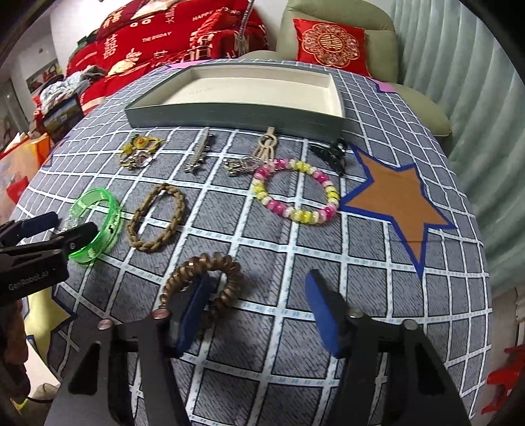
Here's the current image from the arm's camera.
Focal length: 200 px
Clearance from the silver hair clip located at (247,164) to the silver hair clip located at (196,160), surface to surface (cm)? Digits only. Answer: 2
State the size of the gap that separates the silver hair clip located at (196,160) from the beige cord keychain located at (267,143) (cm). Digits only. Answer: 5
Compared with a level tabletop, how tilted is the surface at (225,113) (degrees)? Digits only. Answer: 88
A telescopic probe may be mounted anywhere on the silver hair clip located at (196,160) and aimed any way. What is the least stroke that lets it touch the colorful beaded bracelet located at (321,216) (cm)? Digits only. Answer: 5
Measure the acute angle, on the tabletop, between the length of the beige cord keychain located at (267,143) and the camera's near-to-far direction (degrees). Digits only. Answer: 8
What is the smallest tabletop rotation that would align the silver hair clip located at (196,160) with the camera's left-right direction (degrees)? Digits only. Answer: 84
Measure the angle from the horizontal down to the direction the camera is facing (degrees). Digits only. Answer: 55
